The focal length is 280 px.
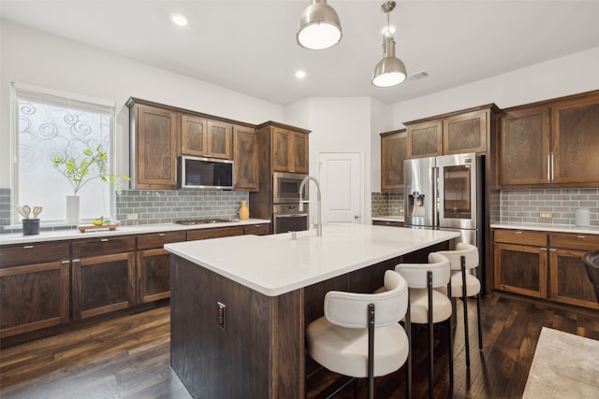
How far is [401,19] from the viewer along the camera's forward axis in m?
2.75

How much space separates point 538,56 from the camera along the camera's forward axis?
137 inches

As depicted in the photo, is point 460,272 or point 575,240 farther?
point 575,240

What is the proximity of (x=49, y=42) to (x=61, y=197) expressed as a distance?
1.68 meters

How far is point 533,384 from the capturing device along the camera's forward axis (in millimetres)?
1835

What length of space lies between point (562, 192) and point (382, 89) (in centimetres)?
283

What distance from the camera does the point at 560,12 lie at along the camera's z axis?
105 inches

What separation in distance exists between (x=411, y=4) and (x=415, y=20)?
27cm

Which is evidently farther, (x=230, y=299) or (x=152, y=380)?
(x=152, y=380)

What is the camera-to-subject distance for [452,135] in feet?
12.7

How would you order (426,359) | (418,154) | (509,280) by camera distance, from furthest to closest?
(418,154) → (509,280) → (426,359)

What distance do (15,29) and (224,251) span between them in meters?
3.36

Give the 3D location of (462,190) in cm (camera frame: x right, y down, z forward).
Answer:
(215, -12, 363)

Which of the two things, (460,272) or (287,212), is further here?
(287,212)

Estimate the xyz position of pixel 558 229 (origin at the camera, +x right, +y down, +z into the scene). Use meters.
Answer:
(2.94, 0.34, 3.13)

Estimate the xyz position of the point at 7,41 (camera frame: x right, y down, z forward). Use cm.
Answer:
(-292, -159, 276)

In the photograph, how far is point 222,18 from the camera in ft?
9.04

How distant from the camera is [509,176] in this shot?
12.0 ft

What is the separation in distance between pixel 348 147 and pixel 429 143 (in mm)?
1313

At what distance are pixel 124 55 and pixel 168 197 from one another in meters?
1.85

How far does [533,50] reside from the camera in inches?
132

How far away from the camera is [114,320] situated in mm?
2848

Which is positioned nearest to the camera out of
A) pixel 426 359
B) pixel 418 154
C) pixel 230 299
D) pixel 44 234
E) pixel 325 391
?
pixel 230 299
